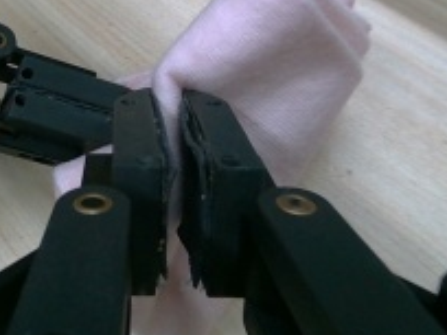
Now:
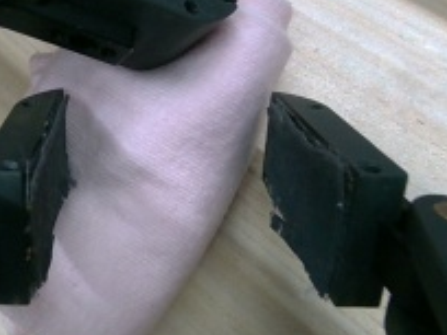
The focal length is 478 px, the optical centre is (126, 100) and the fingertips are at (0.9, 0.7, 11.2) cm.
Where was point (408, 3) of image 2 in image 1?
[439, 38]
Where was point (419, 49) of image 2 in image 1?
out of view
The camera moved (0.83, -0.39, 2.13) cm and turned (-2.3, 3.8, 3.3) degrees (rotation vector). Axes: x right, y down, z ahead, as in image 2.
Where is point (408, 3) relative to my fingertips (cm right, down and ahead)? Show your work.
Match in image 1: (439, 38)
Lens distortion: small
Without the rotation = (439, 38) rotated by (2.3, -3.8, -3.3) degrees = (393, 5)
Shift in x = 393 - 408 = -15 px
Pixels from centre = 393 - 126 = 267 px
Depth = (focal length * move right - pixels from centre * move ahead) / shift = (478 * 0.83 - 267 * 2.13) / (-15) = (396.74 - 568.71) / (-15) = -171.97 / (-15) = 11.5 cm
Right of the camera = (x - centre x) * depth / focal length = (408 - 126) * 11.5 / 478 = 6.8 cm
Down from the camera = (y - centre y) * depth / focal length = (3 - 100) * 11.5 / 478 = -2.3 cm
Offset = (right, down, depth) - fingertips = (6.8, -2.3, 11.5) - (0.9, 0.7, 11.2) = (5.9, -3.0, 0.3) cm
Between the fingers? no
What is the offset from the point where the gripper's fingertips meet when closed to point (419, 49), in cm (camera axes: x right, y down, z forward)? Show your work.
Match in image 1: out of view, so can't triangulate
Depth by eye ~ 11.8 cm
Right of the camera = (x - centre x) * depth / focal length = (419 - 126) * 11.8 / 478 = 7.2 cm
Down from the camera = (y - centre y) * depth / focal length = (49 - 100) * 11.8 / 478 = -1.3 cm
Offset = (right, down, depth) - fingertips = (7.2, -1.3, 11.8) - (0.9, 0.7, 11.2) = (6.3, -2.0, 0.6) cm
Between the fingers? no
